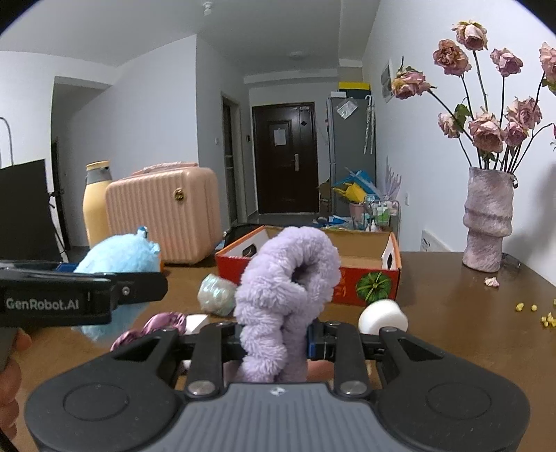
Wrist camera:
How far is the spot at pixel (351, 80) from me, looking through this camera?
302.0 cm
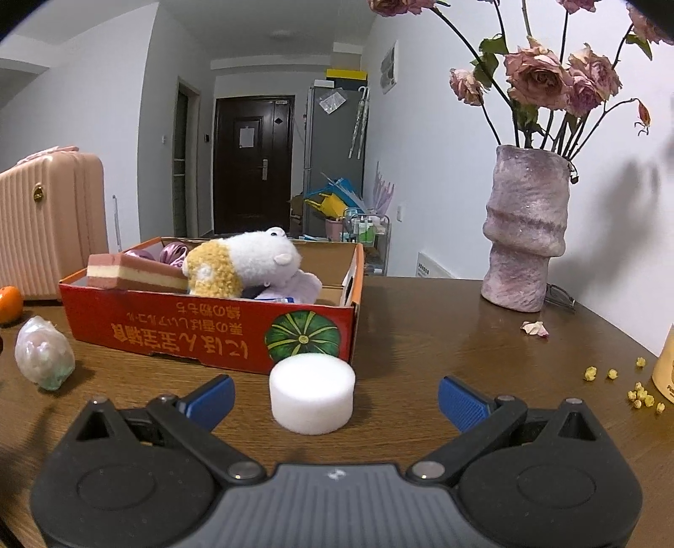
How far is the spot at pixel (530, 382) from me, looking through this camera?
25.8 cm
